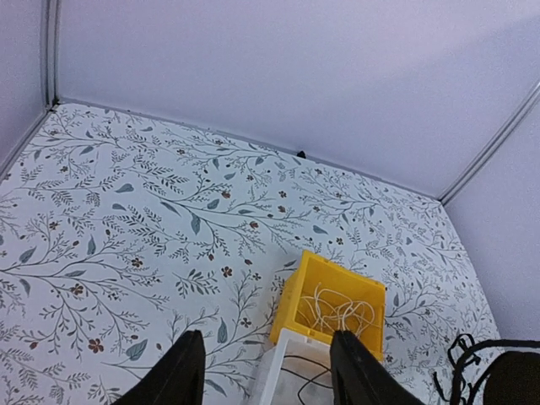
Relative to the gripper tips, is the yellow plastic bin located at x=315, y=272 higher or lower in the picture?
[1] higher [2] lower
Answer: [1]
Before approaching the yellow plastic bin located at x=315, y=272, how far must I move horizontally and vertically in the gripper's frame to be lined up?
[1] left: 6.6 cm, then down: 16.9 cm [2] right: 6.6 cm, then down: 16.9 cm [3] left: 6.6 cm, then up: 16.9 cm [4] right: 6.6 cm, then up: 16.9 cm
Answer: [2]
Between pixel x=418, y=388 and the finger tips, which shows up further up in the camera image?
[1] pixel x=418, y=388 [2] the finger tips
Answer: [2]
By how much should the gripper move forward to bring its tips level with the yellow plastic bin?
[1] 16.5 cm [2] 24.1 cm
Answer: [2]
